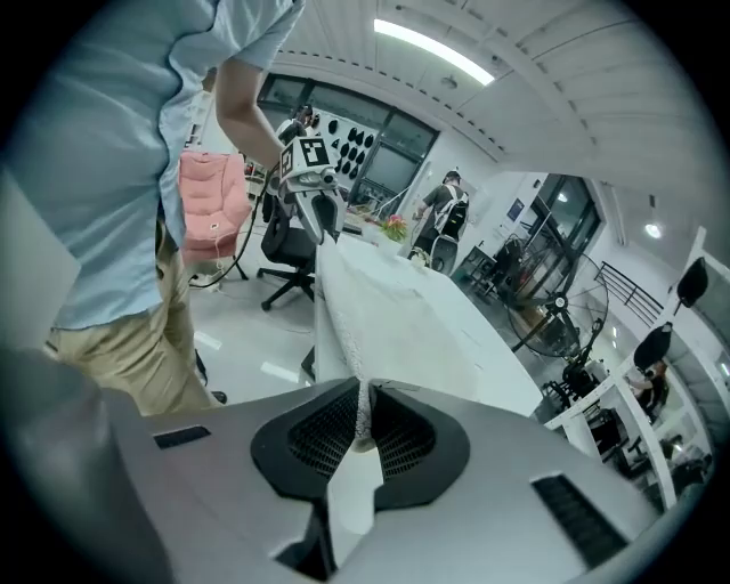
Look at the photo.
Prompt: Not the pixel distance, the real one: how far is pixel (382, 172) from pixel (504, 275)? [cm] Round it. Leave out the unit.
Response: 350

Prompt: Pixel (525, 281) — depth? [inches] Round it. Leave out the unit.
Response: 148

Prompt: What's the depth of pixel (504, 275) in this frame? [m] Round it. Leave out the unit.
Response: 3.37

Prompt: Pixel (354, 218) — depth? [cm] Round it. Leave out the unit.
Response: 289

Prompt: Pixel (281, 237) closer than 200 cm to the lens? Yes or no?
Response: Yes

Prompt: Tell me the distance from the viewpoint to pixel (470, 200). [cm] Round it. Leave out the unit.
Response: 253

